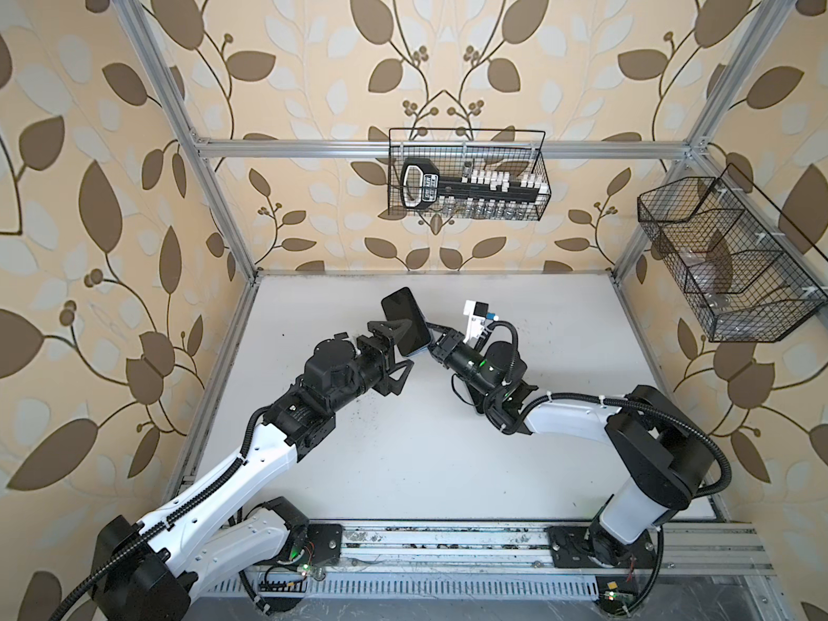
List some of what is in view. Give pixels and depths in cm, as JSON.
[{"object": "black tool with white bits", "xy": [479, 192], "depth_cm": 83.9}]
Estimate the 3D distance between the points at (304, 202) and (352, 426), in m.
0.615
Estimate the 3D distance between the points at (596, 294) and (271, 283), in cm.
101.5
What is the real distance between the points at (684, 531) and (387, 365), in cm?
70.5
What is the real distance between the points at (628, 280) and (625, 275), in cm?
1.8
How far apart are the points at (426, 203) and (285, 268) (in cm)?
59.0
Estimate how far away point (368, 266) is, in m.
1.245
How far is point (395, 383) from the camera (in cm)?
70.4
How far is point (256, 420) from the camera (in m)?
0.534
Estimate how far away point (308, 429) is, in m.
0.534
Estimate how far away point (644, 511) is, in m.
0.548
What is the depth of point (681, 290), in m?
0.766
